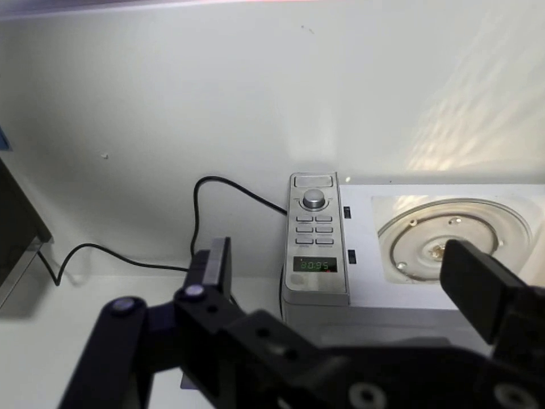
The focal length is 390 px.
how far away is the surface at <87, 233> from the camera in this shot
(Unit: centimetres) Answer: 81.4 cm
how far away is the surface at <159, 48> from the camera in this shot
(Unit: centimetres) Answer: 54.0 cm
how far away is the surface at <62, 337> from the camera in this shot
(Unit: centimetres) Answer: 81.3 cm
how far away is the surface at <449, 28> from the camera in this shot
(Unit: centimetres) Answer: 50.2 cm
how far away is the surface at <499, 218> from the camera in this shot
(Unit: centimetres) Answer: 64.8 cm
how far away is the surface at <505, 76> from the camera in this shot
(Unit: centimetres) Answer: 54.0 cm
